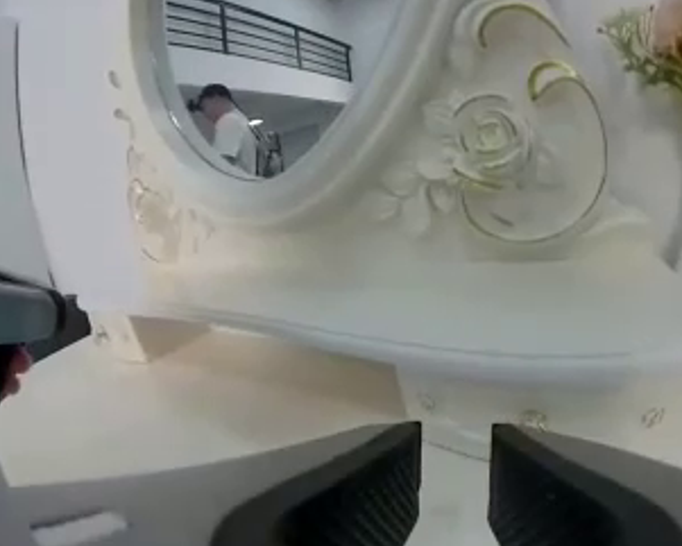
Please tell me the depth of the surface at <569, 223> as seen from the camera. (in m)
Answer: The distance between the lens and the surface at <569, 223> is 0.227 m.
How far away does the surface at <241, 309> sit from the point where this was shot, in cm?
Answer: The depth of the surface at <241, 309> is 33.0 cm.
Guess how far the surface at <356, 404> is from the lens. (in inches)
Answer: The surface at <356, 404> has a depth from the camera of 12.5 in.
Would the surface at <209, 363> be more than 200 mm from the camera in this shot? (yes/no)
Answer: yes
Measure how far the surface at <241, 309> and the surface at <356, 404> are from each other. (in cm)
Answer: The distance from the surface at <241, 309> to the surface at <356, 404> is 13.7 cm.
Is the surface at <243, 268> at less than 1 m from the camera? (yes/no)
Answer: yes
